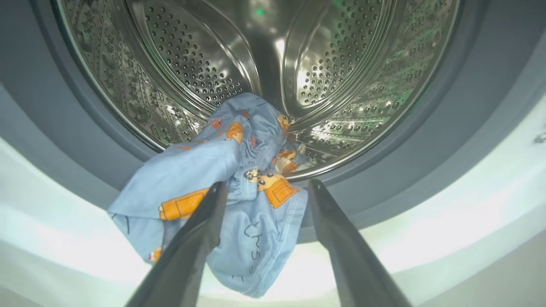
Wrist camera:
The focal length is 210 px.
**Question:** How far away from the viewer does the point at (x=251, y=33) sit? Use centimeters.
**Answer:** 40.7

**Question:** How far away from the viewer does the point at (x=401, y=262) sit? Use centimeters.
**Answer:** 20.8

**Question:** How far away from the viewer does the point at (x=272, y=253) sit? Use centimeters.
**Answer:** 17.2

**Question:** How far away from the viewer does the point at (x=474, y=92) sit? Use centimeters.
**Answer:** 13.2

